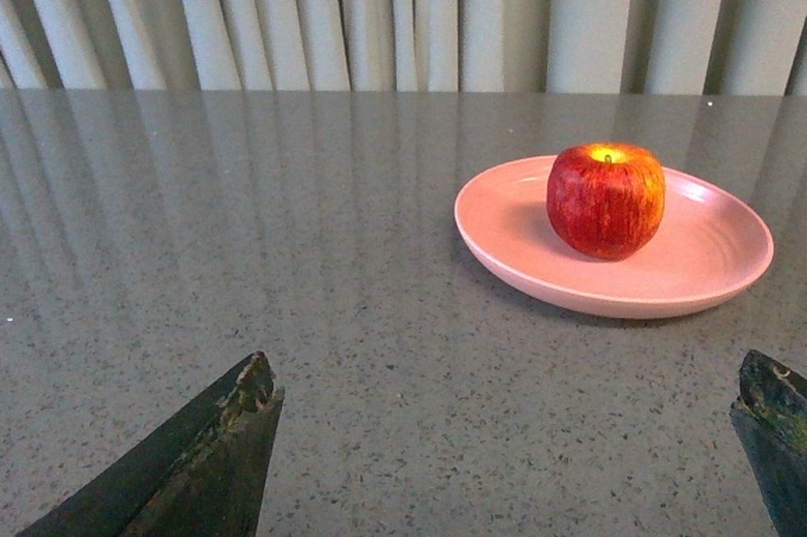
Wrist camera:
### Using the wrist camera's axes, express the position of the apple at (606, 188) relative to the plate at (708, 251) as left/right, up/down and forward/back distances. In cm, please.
left by 7.8 centimeters, then up by 3.6 centimeters, then back by 4.2 centimeters

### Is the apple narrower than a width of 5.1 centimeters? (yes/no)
no

